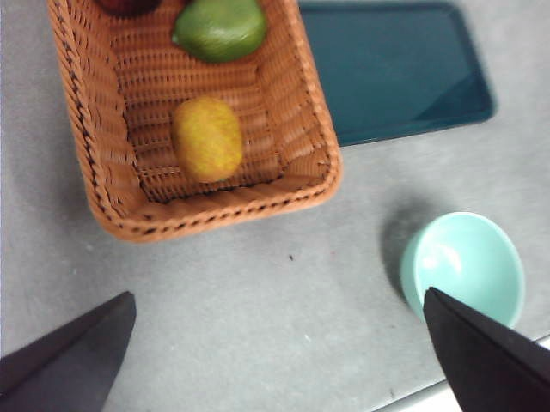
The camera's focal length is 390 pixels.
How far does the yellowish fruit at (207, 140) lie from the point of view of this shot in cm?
30.5
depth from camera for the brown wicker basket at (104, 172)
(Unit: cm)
27.5
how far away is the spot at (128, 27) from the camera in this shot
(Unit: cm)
35.3
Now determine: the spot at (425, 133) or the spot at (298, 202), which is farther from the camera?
spot at (425, 133)
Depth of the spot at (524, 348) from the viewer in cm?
8.4
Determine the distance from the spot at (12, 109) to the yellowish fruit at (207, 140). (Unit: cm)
16.5
